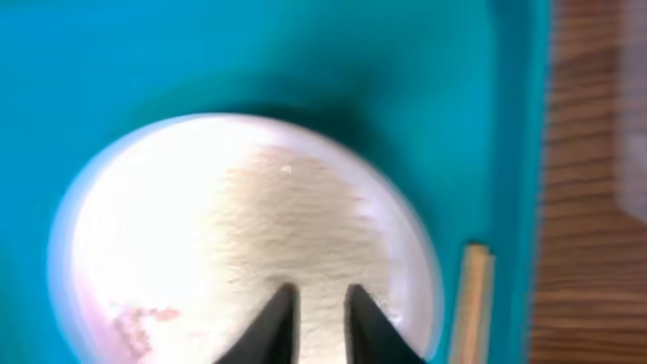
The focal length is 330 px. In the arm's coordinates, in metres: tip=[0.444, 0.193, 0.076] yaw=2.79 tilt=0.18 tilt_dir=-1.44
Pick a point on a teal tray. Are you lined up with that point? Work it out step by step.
Teal tray: at (409, 76)
Where the gripper would land: (331, 224)
Error right in the image ≈ 0.035 m
Error up in the image ≈ 0.065 m
Image right, in the arm's axes = (cos(yaw), sin(yaw)) = (cos(2.79), sin(2.79)) = (-0.939, 0.344)
Image up, in the arm's axes = (-sin(yaw), cos(yaw)) = (-0.344, -0.939)
Move = error right × image right + error up × image up = 0.035 × (-0.939, 0.344) + 0.065 × (-0.344, -0.939) = (-0.055, -0.049) m
New position = tip + move = (0.444, 0.193) + (-0.055, -0.049) = (0.389, 0.144) m
Distance to move = √((-0.055)² + (-0.049)²) = 0.074 m
Lined up (within 0.02 m)? 0.074 ≥ 0.02, so no
